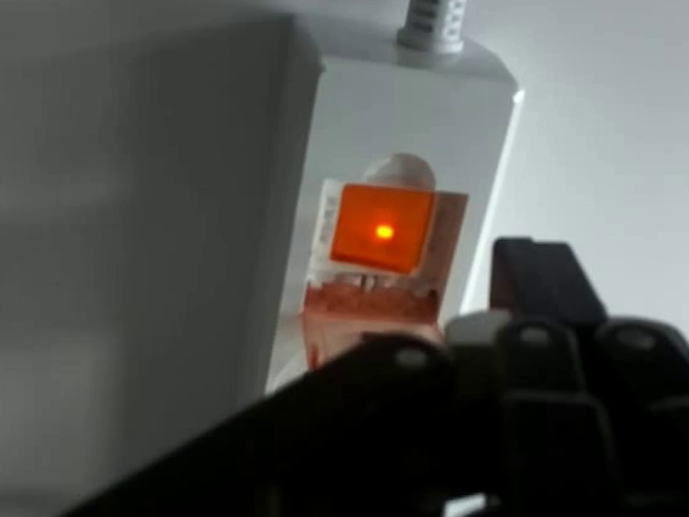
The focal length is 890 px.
The surface at <472, 365> lies at a distance from the orange switch at <382, 229> of about 7.9 cm.
Looking through the camera, the orange switch at <382, 229> is about 20.5 cm away.
Relative to the camera, the surface at <379, 13> sits at a depth of 22.0 cm.
